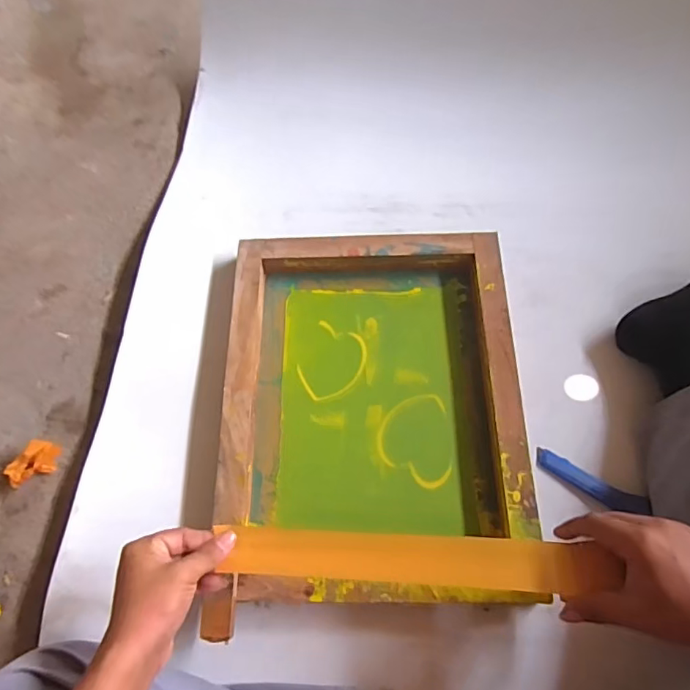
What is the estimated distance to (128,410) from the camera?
2.275ft

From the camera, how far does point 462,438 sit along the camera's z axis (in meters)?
0.66

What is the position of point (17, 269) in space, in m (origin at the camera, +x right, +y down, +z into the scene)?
(-0.518, -0.120, 0.822)

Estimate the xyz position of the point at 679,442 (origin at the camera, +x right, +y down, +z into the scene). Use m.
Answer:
(0.369, 0.107, 0.572)

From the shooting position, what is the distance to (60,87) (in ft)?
3.24

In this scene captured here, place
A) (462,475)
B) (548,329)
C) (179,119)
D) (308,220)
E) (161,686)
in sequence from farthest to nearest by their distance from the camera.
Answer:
1. (179,119)
2. (308,220)
3. (548,329)
4. (462,475)
5. (161,686)

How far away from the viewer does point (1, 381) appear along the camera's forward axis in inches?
29.25

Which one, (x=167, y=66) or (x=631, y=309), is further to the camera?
(x=167, y=66)

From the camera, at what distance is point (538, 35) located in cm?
87.7

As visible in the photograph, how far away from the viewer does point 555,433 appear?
668 millimetres

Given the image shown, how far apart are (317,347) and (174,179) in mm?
396

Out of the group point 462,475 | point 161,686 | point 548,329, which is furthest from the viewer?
point 548,329

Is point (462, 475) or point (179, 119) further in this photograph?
point (179, 119)

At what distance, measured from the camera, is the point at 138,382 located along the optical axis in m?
0.71

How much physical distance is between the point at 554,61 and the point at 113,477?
0.94 metres

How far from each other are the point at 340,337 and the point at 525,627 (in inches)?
16.21

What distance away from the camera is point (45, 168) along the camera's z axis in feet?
2.98

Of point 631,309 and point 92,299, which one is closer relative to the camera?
point 631,309

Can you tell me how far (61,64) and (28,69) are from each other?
0.210 ft

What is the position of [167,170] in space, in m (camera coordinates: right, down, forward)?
(-0.306, -0.300, 0.892)

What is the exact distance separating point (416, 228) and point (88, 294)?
52.2cm

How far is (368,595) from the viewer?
569 millimetres

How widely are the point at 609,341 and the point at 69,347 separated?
768mm
